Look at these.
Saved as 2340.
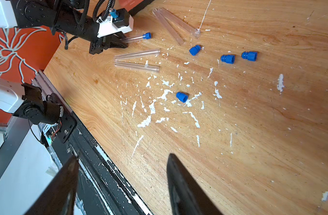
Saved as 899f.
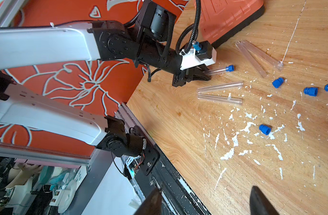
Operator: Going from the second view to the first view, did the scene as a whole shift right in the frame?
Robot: no
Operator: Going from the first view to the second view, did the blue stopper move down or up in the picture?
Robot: down
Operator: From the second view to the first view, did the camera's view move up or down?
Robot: down
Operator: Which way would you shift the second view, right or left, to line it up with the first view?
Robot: left
